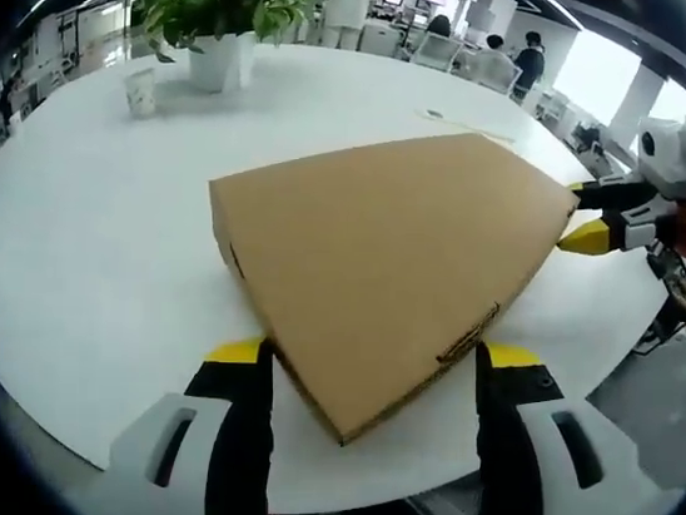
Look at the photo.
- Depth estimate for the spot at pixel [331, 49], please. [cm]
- Approximately 78.7 cm
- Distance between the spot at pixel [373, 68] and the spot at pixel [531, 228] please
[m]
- Approximately 0.787 m
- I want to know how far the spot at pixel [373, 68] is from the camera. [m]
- Approximately 0.679 m
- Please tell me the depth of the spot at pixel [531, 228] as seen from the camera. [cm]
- Approximately 14.4 cm
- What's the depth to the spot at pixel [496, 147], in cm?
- Approximately 22.9 cm
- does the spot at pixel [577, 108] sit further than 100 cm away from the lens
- Yes
